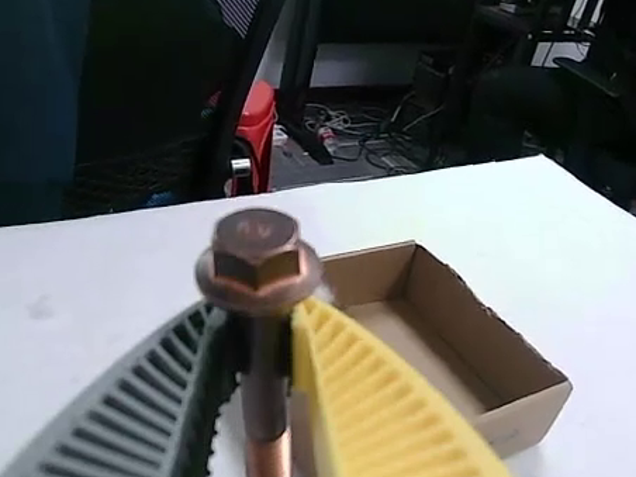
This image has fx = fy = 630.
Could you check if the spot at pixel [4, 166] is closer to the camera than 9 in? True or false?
false
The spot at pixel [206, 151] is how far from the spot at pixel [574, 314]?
about 16.7 in
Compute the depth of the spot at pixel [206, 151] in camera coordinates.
about 28.8 in
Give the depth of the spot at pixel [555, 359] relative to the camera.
about 19.6 in
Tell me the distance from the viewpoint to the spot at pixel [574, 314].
about 22.0 in
